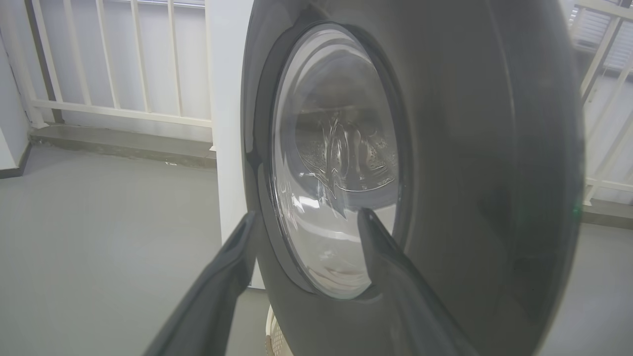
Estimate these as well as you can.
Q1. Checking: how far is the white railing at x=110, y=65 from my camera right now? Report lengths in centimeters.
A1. 116.9 cm

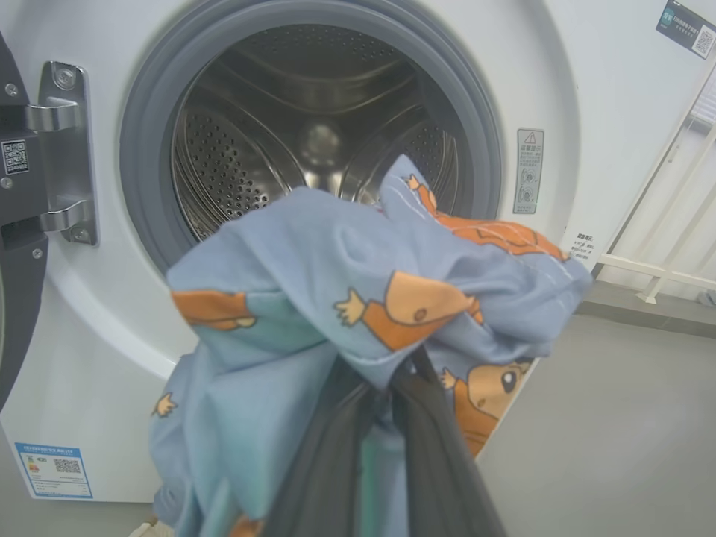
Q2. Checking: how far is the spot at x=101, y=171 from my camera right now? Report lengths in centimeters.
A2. 29.1 cm

